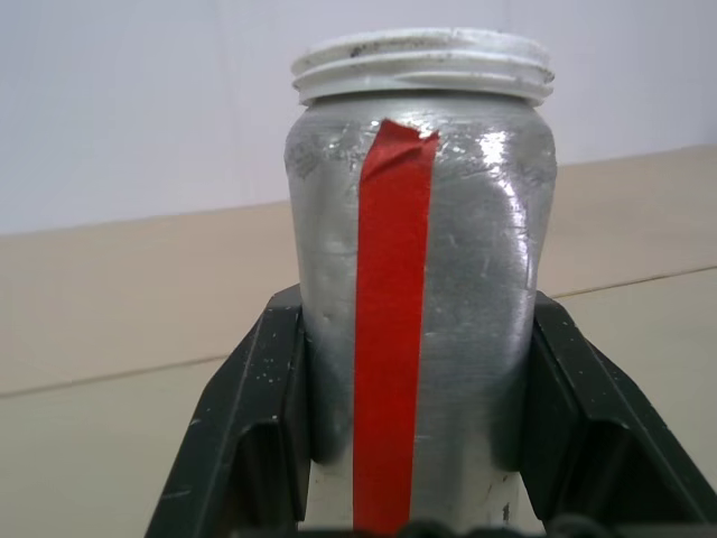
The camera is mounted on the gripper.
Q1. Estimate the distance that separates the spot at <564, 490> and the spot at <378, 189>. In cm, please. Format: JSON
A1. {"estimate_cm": 5.1}

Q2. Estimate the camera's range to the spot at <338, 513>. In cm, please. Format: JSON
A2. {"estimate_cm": 7.4}

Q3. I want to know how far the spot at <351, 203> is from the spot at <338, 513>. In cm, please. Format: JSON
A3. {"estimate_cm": 5.2}

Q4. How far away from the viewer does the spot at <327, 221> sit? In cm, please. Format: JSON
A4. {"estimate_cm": 6.3}

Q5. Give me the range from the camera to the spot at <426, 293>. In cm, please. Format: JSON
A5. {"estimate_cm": 6.1}

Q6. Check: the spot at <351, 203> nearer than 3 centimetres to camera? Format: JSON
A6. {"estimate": false}

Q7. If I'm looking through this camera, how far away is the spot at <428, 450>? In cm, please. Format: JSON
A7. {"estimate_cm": 6.7}

